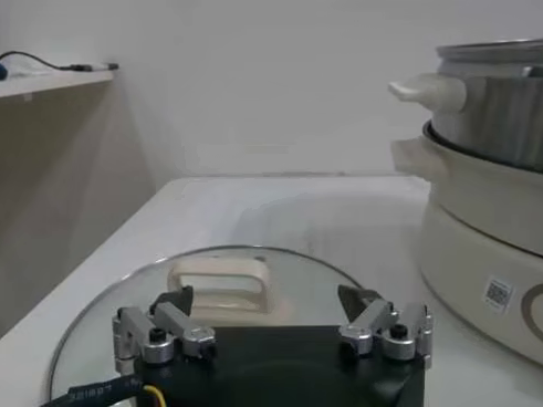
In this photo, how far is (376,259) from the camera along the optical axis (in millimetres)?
422

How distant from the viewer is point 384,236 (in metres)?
0.472

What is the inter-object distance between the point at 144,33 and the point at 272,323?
0.560 metres

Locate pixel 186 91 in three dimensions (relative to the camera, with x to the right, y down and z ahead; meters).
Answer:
(-0.156, -0.204, 0.654)

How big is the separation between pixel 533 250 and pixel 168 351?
0.244 metres

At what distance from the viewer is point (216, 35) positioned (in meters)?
0.613

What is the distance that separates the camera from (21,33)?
2.089 feet

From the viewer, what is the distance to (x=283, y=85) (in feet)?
2.087

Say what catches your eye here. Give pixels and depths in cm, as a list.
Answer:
- cream handle (218,280): 30.4 cm

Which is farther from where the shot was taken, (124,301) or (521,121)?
(124,301)

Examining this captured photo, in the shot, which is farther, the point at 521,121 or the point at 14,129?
the point at 14,129

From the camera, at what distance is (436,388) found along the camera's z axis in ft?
0.856

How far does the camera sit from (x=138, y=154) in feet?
2.324

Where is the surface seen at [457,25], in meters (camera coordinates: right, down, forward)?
(0.285, -0.272, 0.576)

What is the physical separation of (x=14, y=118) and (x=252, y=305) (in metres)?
0.681

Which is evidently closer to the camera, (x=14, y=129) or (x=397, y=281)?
(x=397, y=281)

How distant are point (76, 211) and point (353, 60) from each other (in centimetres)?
63.4

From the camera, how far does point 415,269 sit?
15.78 inches
